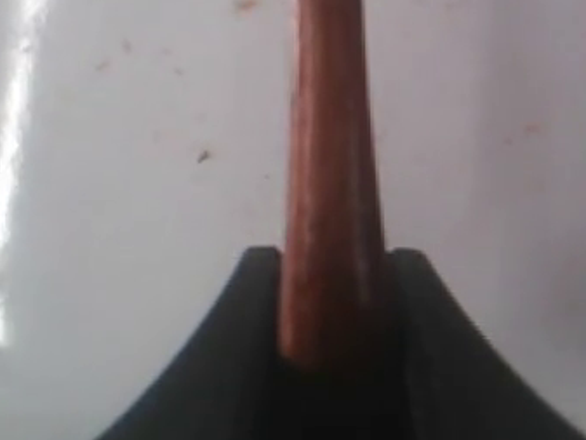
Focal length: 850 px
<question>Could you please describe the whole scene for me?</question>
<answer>A smooth, reddish-brown, rod-like object runs from the top of the view down to between two dark gripper fingers at the bottom. Behind it is a pale, whitish surface dotted with small dark and brownish specks, with a bright glare along the left edge. The image is rather blurry, so it isn't clear exactly what the object is.</answer>
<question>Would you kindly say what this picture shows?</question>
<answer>A blurry close-up shows a long reddish-brown object between two dark gripper fingers, over a pale surface.</answer>
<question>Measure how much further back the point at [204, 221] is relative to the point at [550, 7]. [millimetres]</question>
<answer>21 mm.</answer>
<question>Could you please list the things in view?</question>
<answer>Reddish-brown rod-like object, dark gripper fingers, pale surface, small specks</answer>
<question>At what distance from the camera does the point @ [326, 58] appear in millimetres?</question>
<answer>96 mm.</answer>
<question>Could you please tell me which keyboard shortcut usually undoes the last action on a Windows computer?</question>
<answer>Ctrl+Z</answer>
